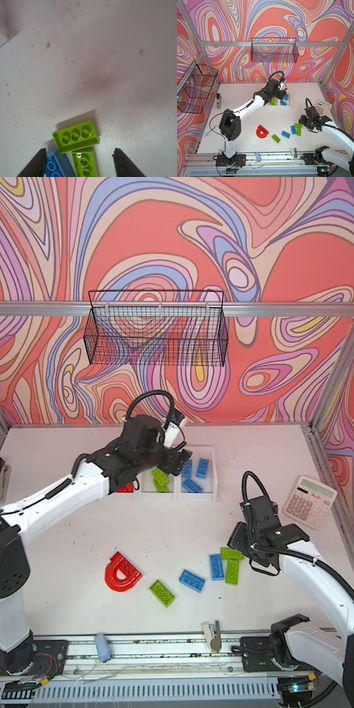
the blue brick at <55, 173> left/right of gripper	left
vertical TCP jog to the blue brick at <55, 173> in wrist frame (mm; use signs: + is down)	83
